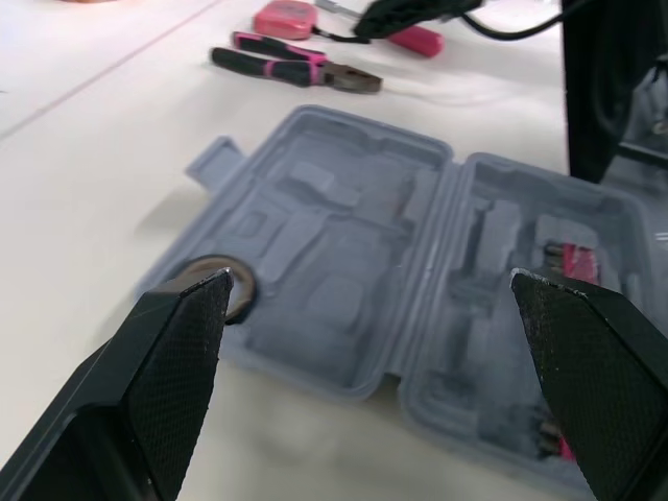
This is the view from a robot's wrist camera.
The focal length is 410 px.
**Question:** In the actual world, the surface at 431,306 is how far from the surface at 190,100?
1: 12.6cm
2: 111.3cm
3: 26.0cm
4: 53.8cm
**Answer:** 3

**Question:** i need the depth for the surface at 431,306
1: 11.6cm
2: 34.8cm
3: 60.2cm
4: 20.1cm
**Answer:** 4

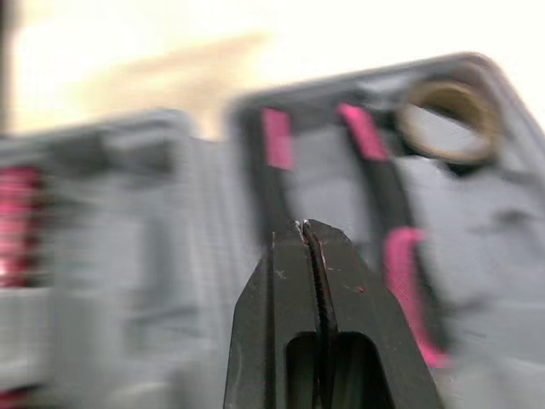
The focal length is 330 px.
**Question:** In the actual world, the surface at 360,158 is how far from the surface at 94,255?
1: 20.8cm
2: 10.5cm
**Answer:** 2

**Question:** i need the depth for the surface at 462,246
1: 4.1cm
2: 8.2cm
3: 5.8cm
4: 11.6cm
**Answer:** 4

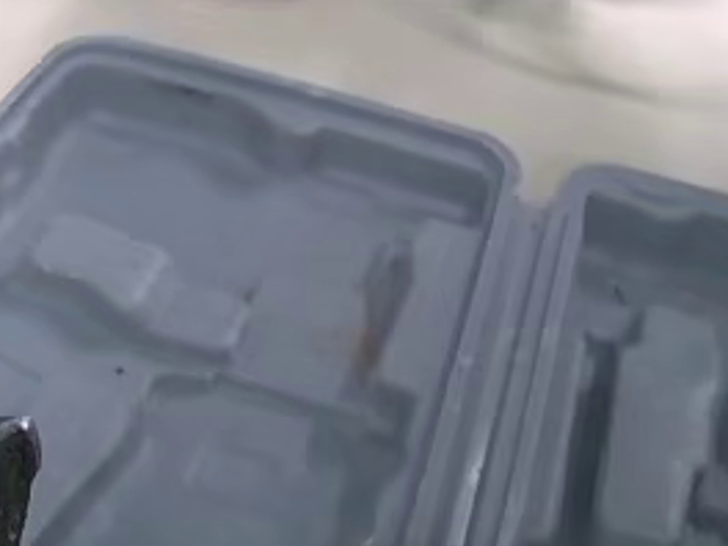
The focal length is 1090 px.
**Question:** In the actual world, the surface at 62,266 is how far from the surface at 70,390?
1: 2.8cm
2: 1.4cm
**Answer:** 1

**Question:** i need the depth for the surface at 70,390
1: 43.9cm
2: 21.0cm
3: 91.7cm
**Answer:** 2

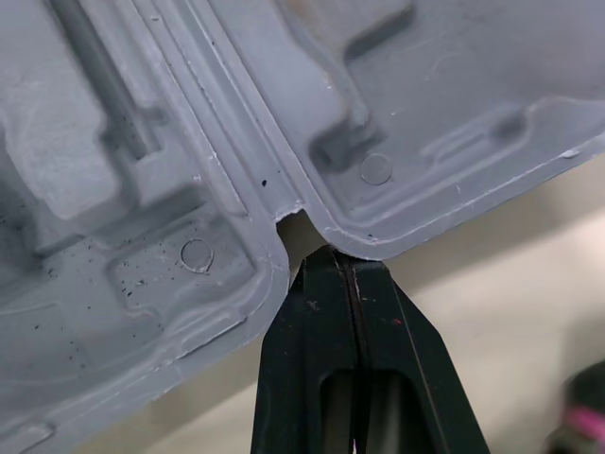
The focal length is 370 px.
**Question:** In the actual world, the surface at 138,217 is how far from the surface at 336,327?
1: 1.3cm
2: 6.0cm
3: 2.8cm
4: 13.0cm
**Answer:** 2

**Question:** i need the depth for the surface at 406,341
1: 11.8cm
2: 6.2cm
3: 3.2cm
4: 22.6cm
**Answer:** 2

